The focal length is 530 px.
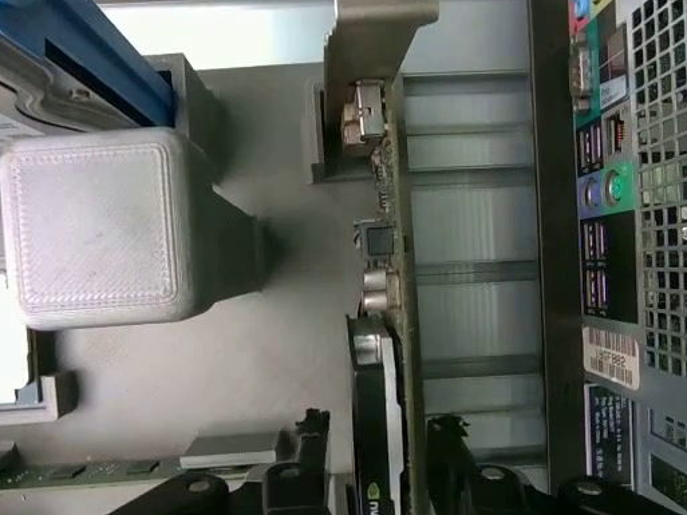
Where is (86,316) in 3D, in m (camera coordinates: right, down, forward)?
(-0.038, 0.009, 0.077)

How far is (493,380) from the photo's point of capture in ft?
0.72

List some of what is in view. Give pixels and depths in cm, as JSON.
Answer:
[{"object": "square grey block", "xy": [95, 224], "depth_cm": 7.6}]

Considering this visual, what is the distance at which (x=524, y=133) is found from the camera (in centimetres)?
22.1

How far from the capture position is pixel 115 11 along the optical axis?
0.22m

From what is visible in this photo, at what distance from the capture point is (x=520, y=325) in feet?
0.72

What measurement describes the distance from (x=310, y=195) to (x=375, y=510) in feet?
0.41

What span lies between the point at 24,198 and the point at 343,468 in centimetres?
17.6

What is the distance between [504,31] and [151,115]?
0.487 feet

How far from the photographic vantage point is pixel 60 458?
215mm

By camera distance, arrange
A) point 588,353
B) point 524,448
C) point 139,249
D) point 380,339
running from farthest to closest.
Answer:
point 524,448 → point 588,353 → point 380,339 → point 139,249

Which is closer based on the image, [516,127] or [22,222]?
[22,222]

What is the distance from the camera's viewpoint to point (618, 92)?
173 mm

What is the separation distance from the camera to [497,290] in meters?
0.22

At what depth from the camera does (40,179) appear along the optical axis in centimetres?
7.6

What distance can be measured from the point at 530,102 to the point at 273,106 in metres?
0.11

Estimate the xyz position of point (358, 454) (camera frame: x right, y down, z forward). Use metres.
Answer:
(0.004, 0.053, 0.140)

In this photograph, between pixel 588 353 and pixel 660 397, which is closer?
pixel 660 397
